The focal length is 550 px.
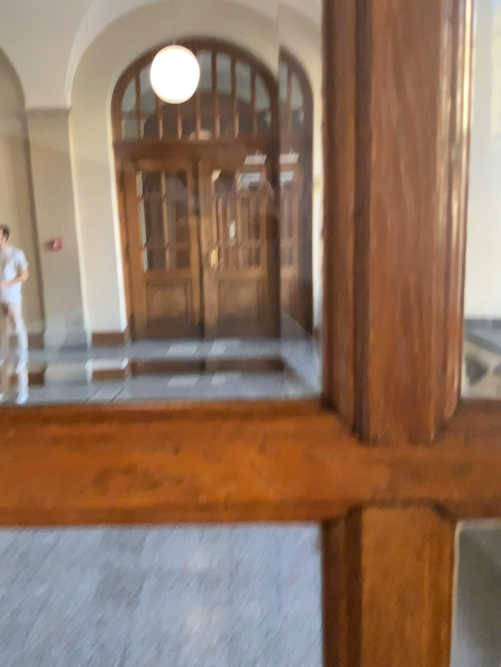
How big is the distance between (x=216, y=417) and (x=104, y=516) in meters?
0.07

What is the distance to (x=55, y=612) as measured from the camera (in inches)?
91.4

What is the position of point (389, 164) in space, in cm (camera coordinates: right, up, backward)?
(6, 7, -24)

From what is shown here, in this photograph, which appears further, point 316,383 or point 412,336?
point 316,383

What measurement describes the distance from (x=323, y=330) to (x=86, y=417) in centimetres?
13

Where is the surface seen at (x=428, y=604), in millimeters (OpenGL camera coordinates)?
(83, -129, -255)

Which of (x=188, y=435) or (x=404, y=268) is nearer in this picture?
(x=404, y=268)

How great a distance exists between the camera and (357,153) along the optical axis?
0.25m

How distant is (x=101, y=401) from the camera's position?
29 cm

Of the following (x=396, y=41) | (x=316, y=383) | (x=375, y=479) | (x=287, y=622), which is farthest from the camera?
(x=287, y=622)

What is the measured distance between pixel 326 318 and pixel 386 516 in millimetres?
100

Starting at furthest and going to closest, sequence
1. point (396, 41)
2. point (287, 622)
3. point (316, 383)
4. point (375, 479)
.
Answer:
point (287, 622)
point (316, 383)
point (375, 479)
point (396, 41)

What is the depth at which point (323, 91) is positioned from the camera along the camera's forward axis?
9.6 inches

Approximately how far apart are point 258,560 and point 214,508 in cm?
237

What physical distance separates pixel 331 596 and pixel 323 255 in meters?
0.18

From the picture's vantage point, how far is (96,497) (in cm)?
27

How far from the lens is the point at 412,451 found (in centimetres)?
27

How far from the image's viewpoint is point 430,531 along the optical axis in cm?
27

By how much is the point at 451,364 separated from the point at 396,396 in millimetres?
31

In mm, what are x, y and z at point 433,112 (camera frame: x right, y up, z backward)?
(79, 93, -238)

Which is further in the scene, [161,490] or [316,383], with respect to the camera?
[316,383]

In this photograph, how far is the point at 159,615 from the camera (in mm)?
2250

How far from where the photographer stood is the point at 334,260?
0.85ft
